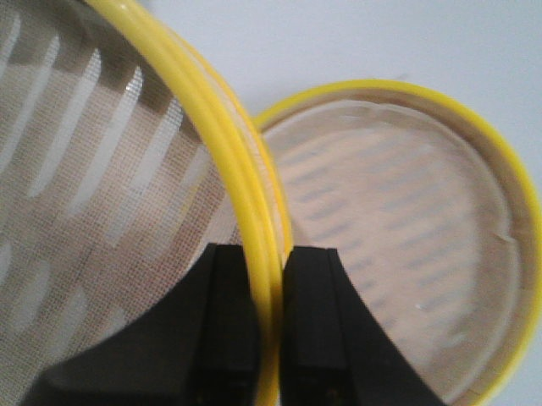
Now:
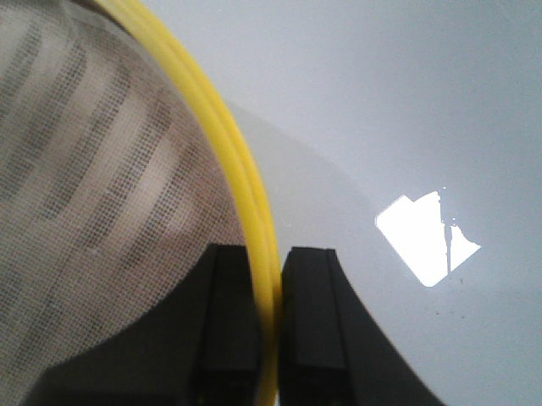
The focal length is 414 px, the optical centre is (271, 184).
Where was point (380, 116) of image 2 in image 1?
out of view
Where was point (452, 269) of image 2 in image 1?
out of view
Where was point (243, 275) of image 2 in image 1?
on the gripper
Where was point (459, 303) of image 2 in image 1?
out of view
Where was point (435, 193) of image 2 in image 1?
out of view
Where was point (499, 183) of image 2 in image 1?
out of view
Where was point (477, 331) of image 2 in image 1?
out of view
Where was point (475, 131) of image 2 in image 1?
out of view
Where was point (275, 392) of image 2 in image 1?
moved
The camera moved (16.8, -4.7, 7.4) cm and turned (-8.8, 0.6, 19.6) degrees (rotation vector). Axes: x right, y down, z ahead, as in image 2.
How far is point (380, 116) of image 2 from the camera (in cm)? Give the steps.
Same point in image 1: out of view, so can't triangulate
Depth by eye ≈ 24.0 cm
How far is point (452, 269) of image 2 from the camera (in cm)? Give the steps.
Same point in image 1: out of view, so can't triangulate
Depth by eye ≈ 24.0 cm
